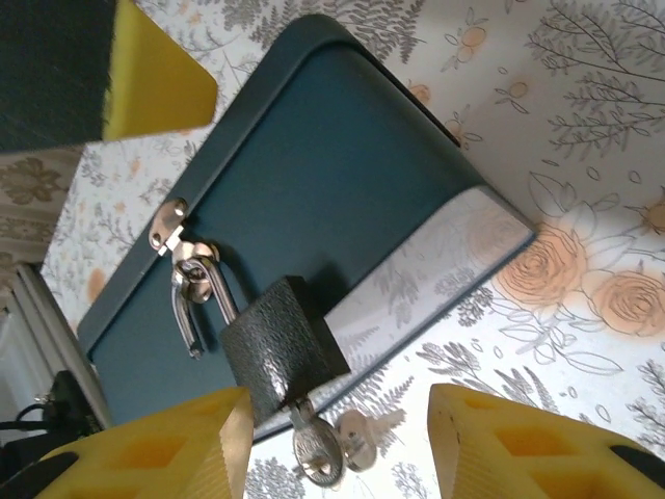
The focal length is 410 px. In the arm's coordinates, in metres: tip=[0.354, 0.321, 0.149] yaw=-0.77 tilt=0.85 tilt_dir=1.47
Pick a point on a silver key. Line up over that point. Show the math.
Silver key: at (317, 452)
Going straight down, the gripper lands at: (493, 361)
Gap right in the image ≈ -0.010 m
Gap up in the image ≈ -0.013 m
Image right, in the arm's axes = (cos(yaw), sin(yaw)) = (cos(-0.77), sin(-0.77)) = (0.718, -0.696)
Image up, in the arm's axes = (-sin(yaw), cos(yaw)) = (0.696, 0.718)
Move = gap right × image right + gap up × image up = -0.010 × (0.718, -0.696) + (-0.013) × (0.696, 0.718) = (-0.016, -0.002) m
New position = tip + move = (0.354, 0.321) + (-0.016, -0.002) = (0.338, 0.319) m
Length of the move = √((-0.016)² + (-0.002)²) = 0.016 m
Lined up before moving (within 0.02 m)? 0.016 < 0.02, so yes
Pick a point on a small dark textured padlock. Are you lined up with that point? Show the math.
Small dark textured padlock: at (281, 348)
Going straight down, the gripper lands at: (493, 361)
Gap right in the image ≈ -0.017 m
Gap up in the image ≈ 0.013 m
Image right, in the arm's axes = (cos(yaw), sin(yaw)) = (cos(-0.77), sin(-0.77)) = (0.718, -0.696)
Image up, in the arm's axes = (-sin(yaw), cos(yaw)) = (0.696, 0.718)
Move = gap right × image right + gap up × image up = -0.017 × (0.718, -0.696) + 0.013 × (0.696, 0.718) = (-0.003, 0.021) m
New position = tip + move = (0.354, 0.321) + (-0.003, 0.021) = (0.351, 0.342) m
Length of the move = √((-0.003)² + 0.021²) = 0.021 m
Lined up (within 0.02 m)? 0.021 ≥ 0.02, so no
